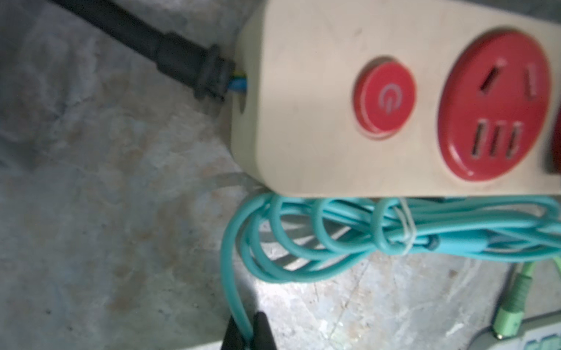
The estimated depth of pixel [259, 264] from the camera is 8.8 cm.
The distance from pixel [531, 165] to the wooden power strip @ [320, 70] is 7.5 cm.
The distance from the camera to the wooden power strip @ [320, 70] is 5.9 cm.
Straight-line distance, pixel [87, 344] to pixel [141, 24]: 9.7 cm.
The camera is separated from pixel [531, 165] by 8.6 cm.
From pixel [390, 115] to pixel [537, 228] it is 9.1 cm.
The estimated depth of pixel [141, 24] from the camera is 5.9 cm.
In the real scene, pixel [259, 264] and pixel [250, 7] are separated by 7.9 cm, point to point.
